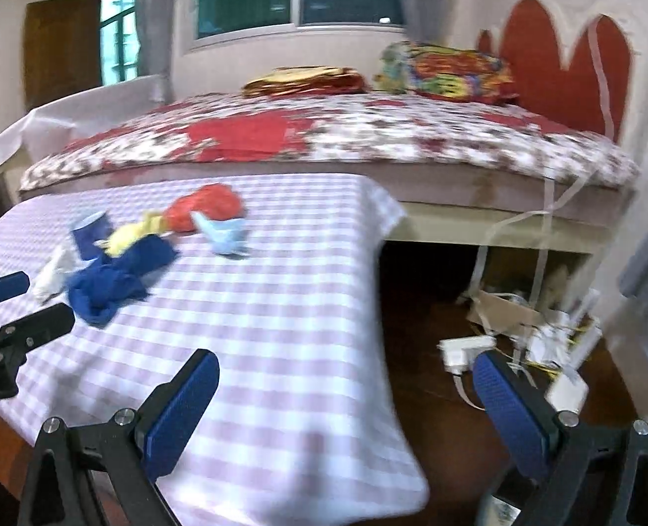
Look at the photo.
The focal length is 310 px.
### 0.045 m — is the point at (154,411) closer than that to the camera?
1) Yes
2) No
2

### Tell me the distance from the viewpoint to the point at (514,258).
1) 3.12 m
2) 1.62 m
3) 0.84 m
3

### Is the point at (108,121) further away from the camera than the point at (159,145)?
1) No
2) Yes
2

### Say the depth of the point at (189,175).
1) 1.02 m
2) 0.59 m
2

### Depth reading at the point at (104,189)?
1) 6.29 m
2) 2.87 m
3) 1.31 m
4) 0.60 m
4

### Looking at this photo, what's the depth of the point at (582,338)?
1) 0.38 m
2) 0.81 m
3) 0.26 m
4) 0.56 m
4

